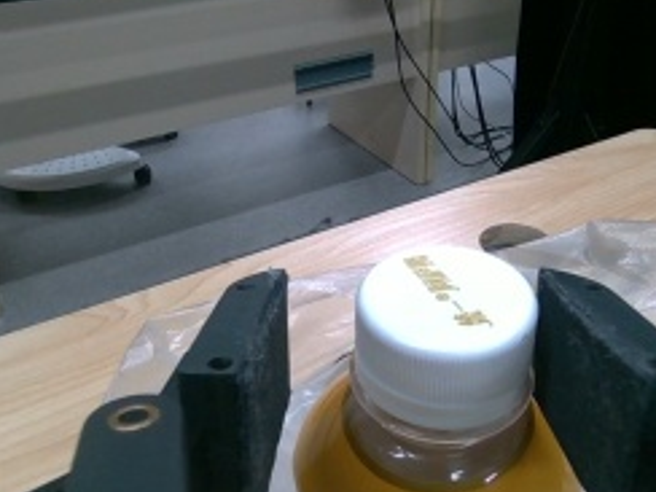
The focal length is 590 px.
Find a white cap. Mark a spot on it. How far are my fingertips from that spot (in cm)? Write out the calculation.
Where the fingertips would meet: pixel (399, 321), depth ≈ 11.4 cm
White cap: pixel (447, 302), depth ≈ 8.1 cm
Forward = object depth - fingertip depth = 8.1 - 11.4 = -3.3 cm
Right of the fingertips ≈ 0.4 cm
Down from the fingertips ≈ -0.5 cm
Distance = sqrt(forward^2 + right^2 + down^2) = sqrt((-3.3)^2 + 0.4^2 + (-0.5)^2) = 3.4 cm
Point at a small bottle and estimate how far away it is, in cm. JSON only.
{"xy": [439, 487], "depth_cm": 8.4}
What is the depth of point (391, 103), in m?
1.718
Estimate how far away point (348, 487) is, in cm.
8.9
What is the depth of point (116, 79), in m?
1.213
